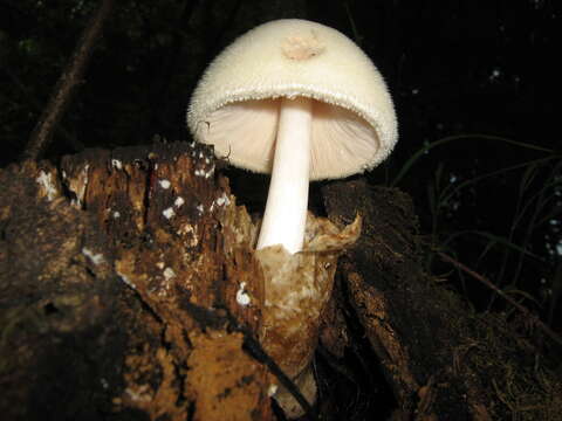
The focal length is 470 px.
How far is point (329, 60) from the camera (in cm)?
20.6
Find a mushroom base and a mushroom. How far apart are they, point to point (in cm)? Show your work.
Mushroom base: at (300, 301), depth ~ 20.9 cm
Mushroom: at (293, 115), depth ~ 25.4 cm
Difference in the image plane ~ 9.3 cm
Depth difference = 25.4 - 20.9 = 4.5 cm
Distance = sqrt(difference in the image plane**2 + depth difference**2) = sqrt(9.3**2 + 4.5**2) = 10.3 cm
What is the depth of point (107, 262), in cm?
17.4
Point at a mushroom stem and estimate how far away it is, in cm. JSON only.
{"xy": [289, 178], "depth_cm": 24.6}
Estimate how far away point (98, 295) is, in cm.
16.5
